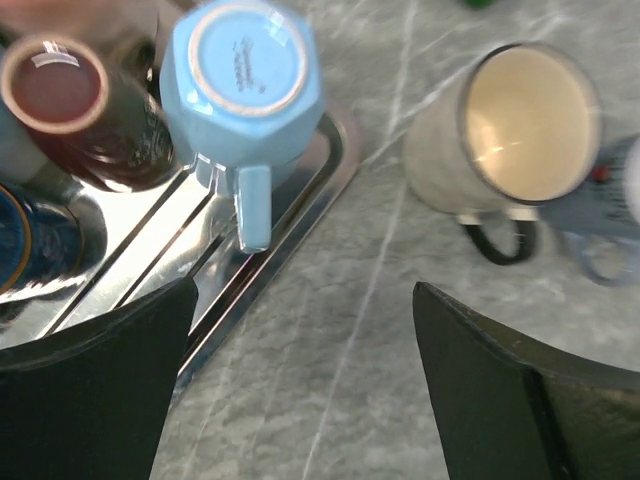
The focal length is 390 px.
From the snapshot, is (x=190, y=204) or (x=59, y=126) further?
(x=190, y=204)

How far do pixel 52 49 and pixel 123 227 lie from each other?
0.11 m

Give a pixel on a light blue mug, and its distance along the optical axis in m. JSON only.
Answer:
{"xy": [246, 86], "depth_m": 0.156}

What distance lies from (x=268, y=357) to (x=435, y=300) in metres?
0.17

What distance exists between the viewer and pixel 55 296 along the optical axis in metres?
0.24

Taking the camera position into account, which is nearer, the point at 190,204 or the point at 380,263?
the point at 190,204

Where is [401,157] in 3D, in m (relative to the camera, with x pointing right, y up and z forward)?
(0.061, 0.063, 0.288)

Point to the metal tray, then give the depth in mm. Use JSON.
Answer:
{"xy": [300, 215], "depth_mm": 266}

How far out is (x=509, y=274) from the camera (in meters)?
0.30

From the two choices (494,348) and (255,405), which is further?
(255,405)

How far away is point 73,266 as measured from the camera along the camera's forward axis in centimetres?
23.6

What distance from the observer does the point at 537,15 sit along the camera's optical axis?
0.32 m

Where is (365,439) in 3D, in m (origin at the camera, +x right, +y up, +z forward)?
(0.033, -0.140, 0.277)

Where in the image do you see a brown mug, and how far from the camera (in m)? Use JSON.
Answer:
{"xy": [55, 92], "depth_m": 0.162}

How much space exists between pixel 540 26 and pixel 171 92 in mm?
310

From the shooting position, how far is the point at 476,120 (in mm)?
286

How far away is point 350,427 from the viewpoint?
275 mm

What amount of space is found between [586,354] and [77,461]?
362mm

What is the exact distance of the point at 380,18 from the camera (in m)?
0.29

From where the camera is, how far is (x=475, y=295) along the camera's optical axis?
0.976 feet
